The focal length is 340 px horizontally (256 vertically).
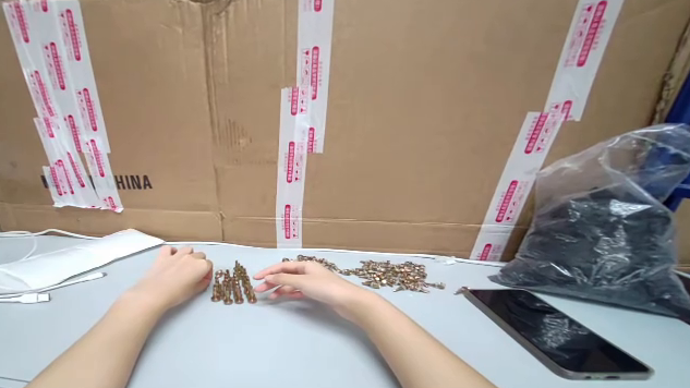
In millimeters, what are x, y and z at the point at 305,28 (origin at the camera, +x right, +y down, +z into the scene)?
(-59, -279, 497)

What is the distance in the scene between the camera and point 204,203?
56.8cm

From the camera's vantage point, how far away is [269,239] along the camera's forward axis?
583 mm

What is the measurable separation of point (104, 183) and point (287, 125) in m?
0.353

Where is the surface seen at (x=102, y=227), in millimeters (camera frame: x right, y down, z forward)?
(-467, 80, 575)

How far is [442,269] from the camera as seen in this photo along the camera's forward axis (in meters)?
0.531

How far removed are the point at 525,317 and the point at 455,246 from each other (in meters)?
0.160

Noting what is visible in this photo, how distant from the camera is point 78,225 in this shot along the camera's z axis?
1.881 feet

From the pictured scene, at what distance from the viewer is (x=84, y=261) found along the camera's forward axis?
429 mm

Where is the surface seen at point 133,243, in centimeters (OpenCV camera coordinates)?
(-36.5, 10.9, 52.0)

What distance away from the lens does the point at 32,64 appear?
486 mm

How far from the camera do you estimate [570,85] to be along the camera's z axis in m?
0.534

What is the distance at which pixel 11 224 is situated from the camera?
0.572 meters

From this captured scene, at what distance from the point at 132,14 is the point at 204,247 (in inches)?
18.21

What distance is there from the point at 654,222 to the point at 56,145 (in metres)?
0.847

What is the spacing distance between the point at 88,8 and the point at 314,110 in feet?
1.208

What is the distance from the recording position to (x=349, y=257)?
53.7 cm
